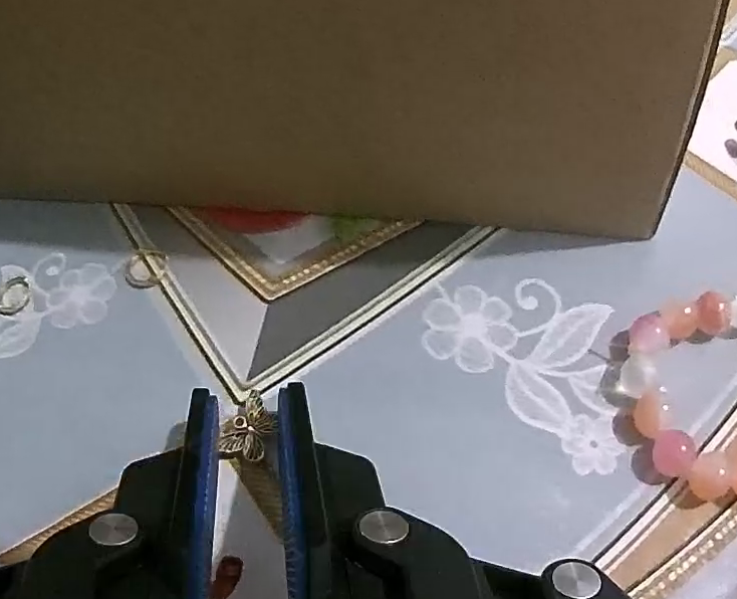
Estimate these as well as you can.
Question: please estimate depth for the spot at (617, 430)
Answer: 12.7 cm.

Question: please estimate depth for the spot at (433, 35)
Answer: 10.9 cm.

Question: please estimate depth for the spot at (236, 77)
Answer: 12.7 cm.

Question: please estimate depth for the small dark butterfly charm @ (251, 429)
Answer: 13.6 cm.

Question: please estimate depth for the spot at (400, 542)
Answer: 8.0 cm.

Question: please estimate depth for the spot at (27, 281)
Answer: 16.6 cm.

